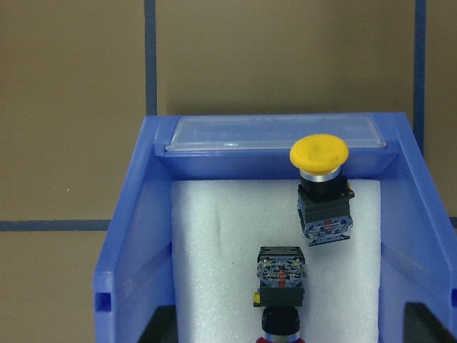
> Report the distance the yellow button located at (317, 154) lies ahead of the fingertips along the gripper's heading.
about 9.2 cm
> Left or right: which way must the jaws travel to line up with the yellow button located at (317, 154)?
right
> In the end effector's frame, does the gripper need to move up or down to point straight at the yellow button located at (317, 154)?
up
